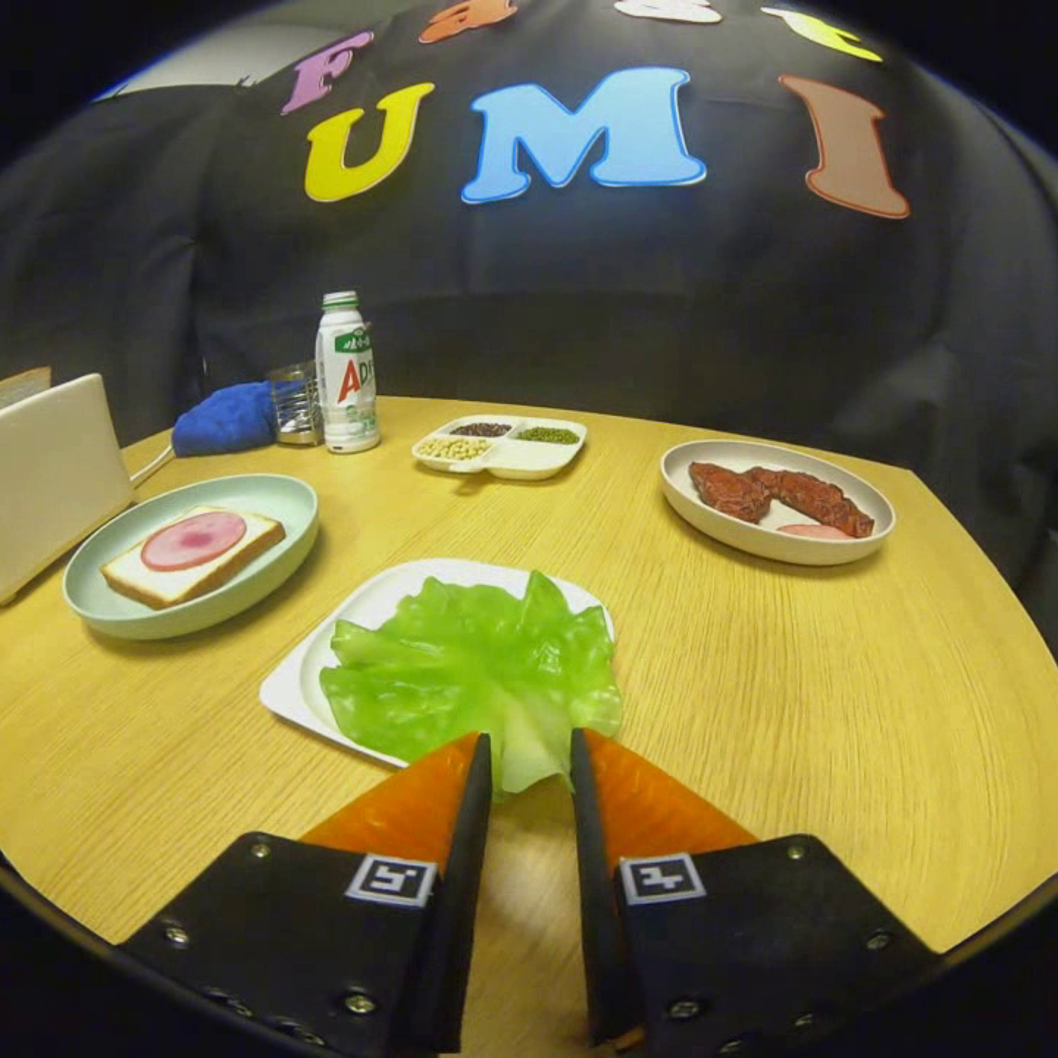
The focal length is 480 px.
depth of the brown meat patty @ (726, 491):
37.2 cm.
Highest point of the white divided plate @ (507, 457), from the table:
2.2 cm.
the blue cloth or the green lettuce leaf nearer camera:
The green lettuce leaf.
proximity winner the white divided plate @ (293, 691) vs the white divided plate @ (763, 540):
The white divided plate @ (293, 691).
